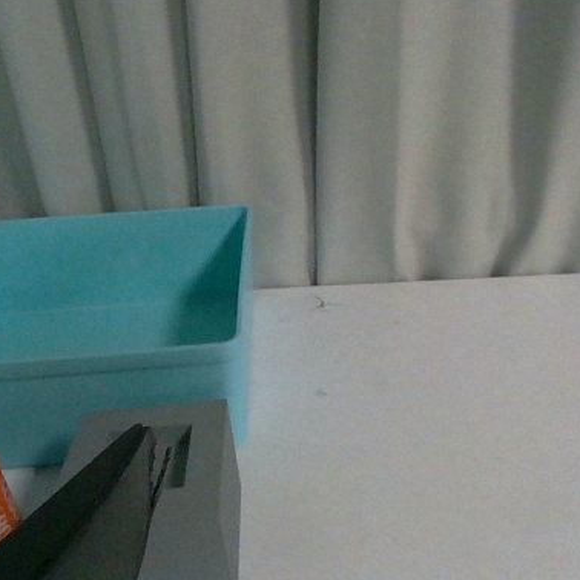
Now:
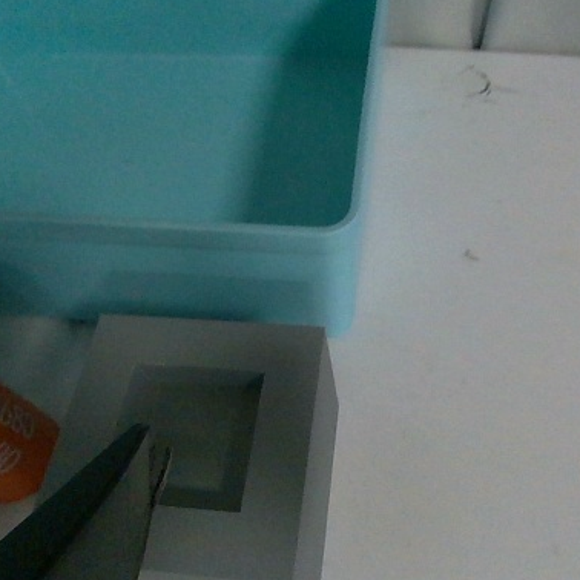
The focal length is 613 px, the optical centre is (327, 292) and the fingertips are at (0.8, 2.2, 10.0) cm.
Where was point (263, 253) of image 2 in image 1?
[184, 367]
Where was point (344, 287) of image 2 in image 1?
[237, 395]
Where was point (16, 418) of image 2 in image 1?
[11, 501]
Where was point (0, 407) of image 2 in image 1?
[4, 487]
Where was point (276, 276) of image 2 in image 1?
[192, 389]
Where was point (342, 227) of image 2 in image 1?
[234, 340]
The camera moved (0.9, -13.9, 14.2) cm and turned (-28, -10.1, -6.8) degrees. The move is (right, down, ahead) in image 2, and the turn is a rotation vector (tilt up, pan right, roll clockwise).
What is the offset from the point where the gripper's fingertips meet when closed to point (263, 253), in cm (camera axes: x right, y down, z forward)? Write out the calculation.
In image 1: (184, 367)
Lens distortion: small
With the camera's turn undone = (184, 367) rotated by (28, 10.1, 6.8) degrees = (301, 46)
Shift in y = 46 - 253 = -207 px
Pixels from centre = 46 - 292 = -246 px
Depth = (focal length · move down - pixels from centre · move ahead) / shift = (613 · (-13.9) - (-246) · 14.2) / (-207) = (-8520.7 - (-3493.2)) / (-207) = -5027.5 / (-207) = 24.3 cm
Right of the camera = (x - centre x) · depth / focal length = (263 - 327) · 24.3 / 613 = -2.5 cm
Down from the camera = (y - centre y) · depth / focal length = (253 - 292) · 24.3 / 613 = -1.5 cm
From the fingertips = (right, down, depth) - fingertips = (-2.5, -1.5, 24.3) - (0.8, 2.2, 10.0) = (-3.3, -3.7, 14.3) cm
Between the fingers? no
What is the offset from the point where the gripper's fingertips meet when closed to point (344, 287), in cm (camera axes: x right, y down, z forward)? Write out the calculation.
In image 1: (237, 395)
Lens distortion: small
With the camera's turn undone = (237, 395) rotated by (28, 10.1, 6.8) degrees = (353, 82)
Shift in y = 82 - 287 = -205 px
Pixels from centre = 82 - 292 = -210 px
Depth = (focal length · move down - pixels from centre · move ahead) / shift = (613 · (-13.9) - (-210) · 14.2) / (-205) = (-8520.7 - (-2982)) / (-205) = -5538.7 / (-205) = 27.0 cm
Right of the camera = (x - centre x) · depth / focal length = (344 - 327) · 27.0 / 613 = 0.7 cm
Down from the camera = (y - centre y) · depth / focal length = (287 - 292) · 27.0 / 613 = -0.2 cm
From the fingertips = (right, down, depth) - fingertips = (0.7, -0.2, 27.0) - (0.8, 2.2, 10.0) = (-0.1, -2.4, 17.0) cm
Between the fingers? no
